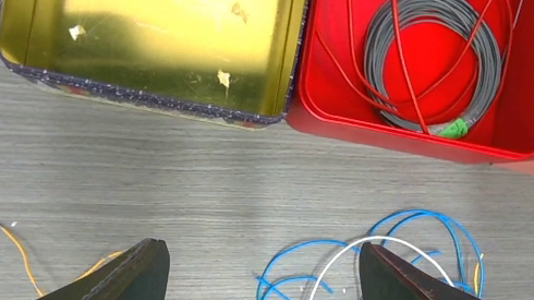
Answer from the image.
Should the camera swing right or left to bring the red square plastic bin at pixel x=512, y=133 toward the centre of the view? Right
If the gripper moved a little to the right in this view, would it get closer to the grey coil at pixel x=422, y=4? Yes
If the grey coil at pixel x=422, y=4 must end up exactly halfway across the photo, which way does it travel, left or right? Left
